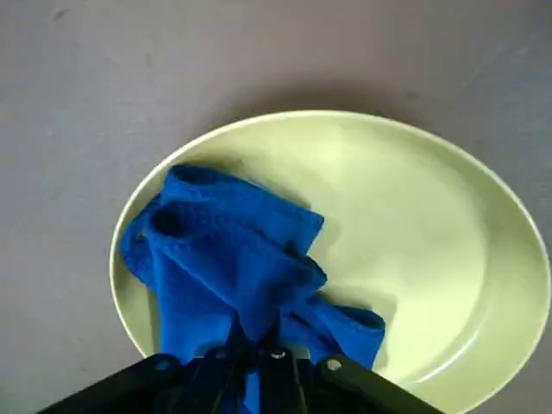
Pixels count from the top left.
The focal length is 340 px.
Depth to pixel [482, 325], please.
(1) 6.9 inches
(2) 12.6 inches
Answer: 1
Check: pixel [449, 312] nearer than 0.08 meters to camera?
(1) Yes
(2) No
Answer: 2
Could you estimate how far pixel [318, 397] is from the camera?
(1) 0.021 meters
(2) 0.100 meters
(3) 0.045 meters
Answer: 2
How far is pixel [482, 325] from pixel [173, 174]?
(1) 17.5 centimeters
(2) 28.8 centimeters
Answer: 1
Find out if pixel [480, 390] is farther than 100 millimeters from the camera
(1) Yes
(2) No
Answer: 1
